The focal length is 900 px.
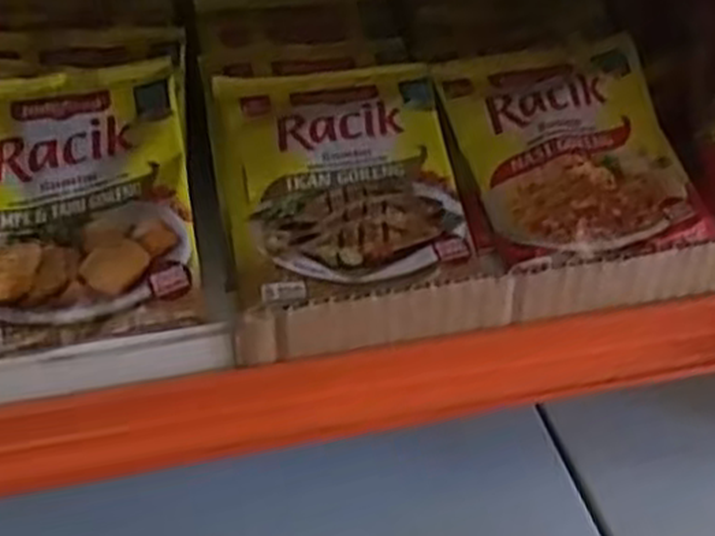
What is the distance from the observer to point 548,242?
0.380 meters

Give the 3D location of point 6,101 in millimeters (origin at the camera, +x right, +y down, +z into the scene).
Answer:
(-151, -71, 385)

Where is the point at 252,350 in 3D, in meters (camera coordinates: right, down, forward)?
(-0.039, 0.031, 0.336)

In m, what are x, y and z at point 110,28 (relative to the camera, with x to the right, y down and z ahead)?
(-0.123, -0.119, 0.445)

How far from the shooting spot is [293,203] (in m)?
0.382

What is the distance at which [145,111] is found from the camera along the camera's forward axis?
38.9cm

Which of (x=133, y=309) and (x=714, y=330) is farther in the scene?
(x=714, y=330)

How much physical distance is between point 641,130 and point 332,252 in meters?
0.163

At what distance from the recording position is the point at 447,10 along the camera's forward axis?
489 millimetres

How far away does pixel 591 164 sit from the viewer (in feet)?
1.315

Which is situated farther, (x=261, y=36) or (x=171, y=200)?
(x=261, y=36)

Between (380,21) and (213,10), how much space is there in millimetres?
88

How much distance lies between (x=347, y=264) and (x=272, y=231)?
3.4 centimetres

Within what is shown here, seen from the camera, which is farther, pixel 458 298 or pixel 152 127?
pixel 152 127

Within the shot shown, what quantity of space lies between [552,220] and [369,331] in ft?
0.324

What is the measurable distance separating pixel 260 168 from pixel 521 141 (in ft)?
0.387

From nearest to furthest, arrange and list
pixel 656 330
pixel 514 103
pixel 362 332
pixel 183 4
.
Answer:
pixel 362 332 < pixel 656 330 < pixel 514 103 < pixel 183 4

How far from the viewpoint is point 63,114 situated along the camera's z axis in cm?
38.6

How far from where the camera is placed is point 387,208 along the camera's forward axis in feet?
1.270

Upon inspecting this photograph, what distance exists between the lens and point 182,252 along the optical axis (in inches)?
14.04

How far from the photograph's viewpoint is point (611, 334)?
14.61 inches

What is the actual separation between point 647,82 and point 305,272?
8.08 inches

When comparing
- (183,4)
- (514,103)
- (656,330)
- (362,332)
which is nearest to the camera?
(362,332)
